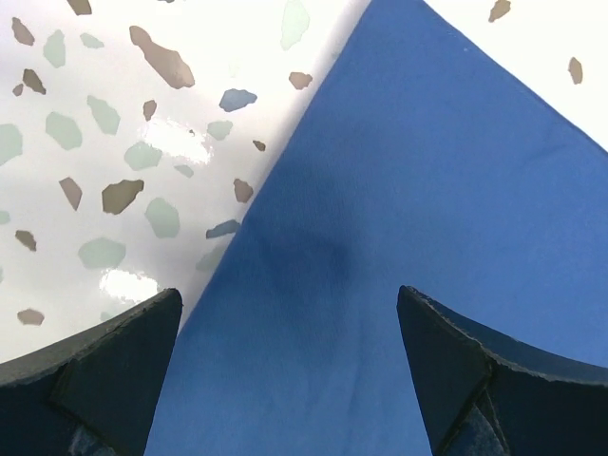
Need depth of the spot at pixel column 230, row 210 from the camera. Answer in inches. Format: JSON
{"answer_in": 6.6}

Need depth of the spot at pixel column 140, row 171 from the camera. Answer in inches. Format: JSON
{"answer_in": 6.2}

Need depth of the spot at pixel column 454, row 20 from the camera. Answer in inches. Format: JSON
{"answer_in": 6.6}

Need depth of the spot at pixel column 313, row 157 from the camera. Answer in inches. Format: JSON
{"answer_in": 6.6}

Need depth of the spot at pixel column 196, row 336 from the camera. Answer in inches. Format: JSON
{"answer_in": 6.9}

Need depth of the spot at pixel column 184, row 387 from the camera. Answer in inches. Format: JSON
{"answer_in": 7.1}

